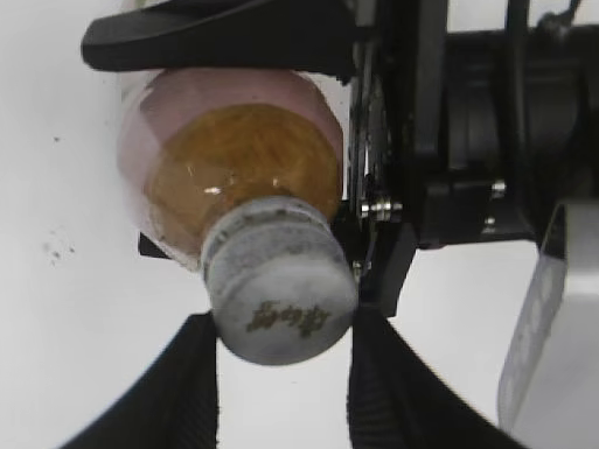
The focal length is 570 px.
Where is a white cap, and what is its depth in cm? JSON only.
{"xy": [274, 271], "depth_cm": 11.0}
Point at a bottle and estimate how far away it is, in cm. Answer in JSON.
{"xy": [231, 152], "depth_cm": 13.6}
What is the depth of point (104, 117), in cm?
30.7
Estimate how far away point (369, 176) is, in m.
0.165
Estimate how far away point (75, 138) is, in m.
0.310
